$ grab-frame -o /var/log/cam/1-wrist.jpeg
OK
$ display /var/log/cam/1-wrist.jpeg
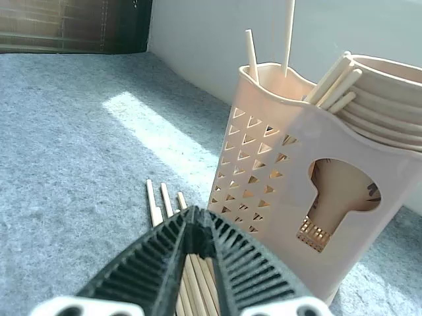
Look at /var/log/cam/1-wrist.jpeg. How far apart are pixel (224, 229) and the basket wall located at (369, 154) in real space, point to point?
11.8 cm
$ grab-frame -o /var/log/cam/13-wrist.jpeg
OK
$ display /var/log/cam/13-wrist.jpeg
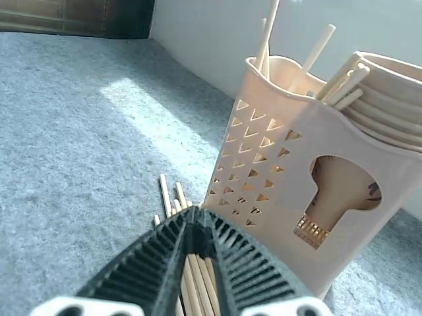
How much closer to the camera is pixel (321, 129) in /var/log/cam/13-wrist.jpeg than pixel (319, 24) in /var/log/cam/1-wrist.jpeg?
26.4 cm
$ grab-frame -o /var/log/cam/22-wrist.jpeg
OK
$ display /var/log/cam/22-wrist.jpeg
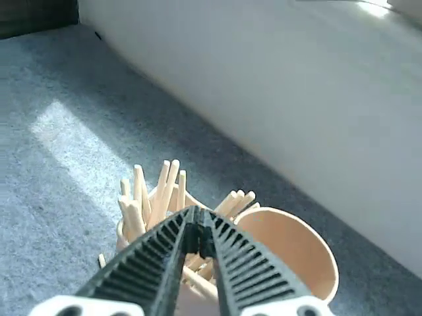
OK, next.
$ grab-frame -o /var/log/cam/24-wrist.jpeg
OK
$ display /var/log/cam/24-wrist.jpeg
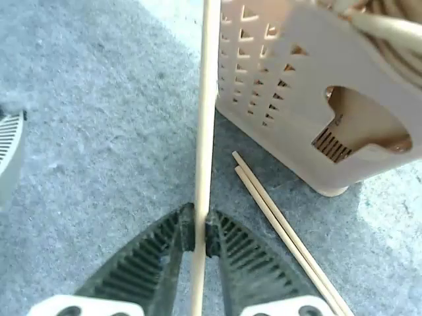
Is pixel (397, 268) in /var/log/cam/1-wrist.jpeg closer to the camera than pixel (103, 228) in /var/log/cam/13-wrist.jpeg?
no
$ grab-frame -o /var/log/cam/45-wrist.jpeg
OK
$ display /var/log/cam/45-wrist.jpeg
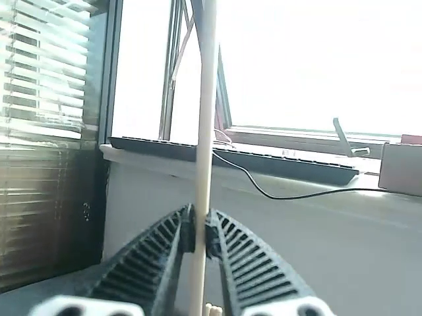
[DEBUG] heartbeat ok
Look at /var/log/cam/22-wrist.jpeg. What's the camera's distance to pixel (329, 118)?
40.1 cm
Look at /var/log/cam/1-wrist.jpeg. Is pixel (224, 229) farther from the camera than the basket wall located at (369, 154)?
no
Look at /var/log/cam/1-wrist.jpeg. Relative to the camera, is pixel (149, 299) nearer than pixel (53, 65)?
yes
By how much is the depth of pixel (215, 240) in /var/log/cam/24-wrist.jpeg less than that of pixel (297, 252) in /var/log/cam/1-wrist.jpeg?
13.2 cm
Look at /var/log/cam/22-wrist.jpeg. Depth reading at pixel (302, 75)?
39.9 cm
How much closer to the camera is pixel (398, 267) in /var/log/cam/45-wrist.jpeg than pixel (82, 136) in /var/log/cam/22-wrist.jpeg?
13.4 cm
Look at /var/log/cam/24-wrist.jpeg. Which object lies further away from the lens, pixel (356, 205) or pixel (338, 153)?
pixel (356, 205)
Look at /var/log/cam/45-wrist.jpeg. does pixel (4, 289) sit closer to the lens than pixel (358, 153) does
yes
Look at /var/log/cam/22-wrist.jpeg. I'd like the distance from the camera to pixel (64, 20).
64.1 cm
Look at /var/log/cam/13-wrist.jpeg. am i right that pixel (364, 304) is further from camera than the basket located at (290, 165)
yes
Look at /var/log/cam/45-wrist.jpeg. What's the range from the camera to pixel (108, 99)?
65.2 cm
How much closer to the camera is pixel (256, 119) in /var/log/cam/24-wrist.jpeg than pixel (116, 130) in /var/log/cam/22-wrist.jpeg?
25.4 cm
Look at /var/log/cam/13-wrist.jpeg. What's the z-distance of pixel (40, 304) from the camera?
19.4 cm
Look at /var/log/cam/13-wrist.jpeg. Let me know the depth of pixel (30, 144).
31.5 cm
